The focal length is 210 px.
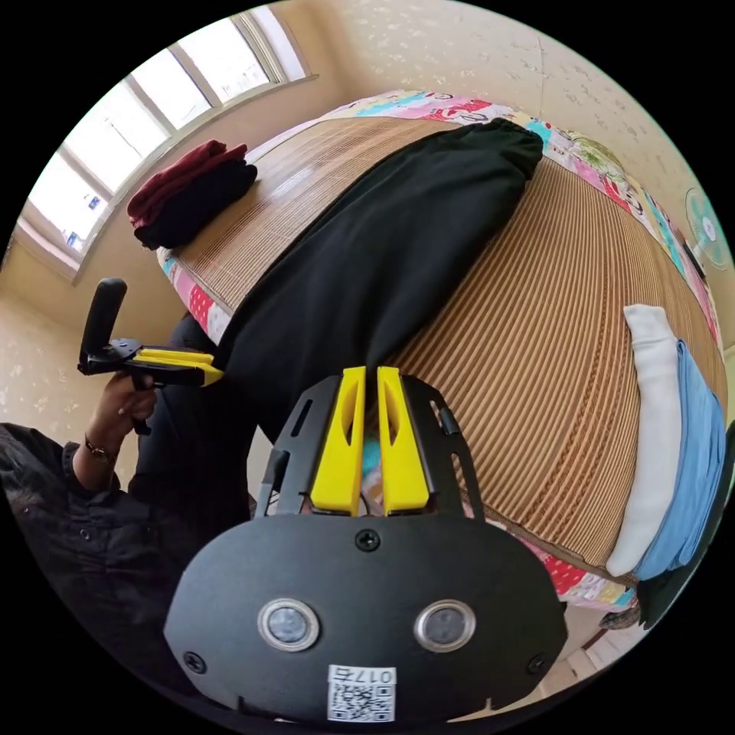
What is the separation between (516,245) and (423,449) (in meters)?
0.277

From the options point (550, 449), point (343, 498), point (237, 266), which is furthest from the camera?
point (237, 266)

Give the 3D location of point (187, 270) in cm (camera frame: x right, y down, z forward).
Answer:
(-34.9, -20.4, 30.1)

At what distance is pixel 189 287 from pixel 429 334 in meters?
0.407

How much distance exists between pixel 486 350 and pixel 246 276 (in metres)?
0.309

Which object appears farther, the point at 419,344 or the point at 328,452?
the point at 419,344

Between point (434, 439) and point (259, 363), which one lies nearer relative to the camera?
point (434, 439)

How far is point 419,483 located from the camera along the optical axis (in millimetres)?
64

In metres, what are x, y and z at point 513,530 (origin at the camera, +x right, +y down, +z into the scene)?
(0.132, 0.139, 0.135)

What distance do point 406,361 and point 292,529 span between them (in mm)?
159

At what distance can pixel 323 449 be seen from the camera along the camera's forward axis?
0.250ft

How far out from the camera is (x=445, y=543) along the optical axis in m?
0.042

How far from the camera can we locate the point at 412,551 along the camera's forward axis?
4.1cm

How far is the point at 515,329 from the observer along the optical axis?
0.574 ft

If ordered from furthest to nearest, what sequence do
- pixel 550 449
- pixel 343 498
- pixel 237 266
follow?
pixel 237 266, pixel 550 449, pixel 343 498

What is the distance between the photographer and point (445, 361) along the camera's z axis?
0.590 feet

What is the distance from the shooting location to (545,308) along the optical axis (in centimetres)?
17.5

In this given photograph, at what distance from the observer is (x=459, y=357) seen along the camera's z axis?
0.586ft

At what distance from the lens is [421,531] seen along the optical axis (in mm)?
45

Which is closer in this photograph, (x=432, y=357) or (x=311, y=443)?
(x=311, y=443)

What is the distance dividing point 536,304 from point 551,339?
4.1 cm

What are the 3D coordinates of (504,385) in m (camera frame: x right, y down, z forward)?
(0.122, 0.009, 0.166)

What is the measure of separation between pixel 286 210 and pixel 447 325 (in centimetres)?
32.8
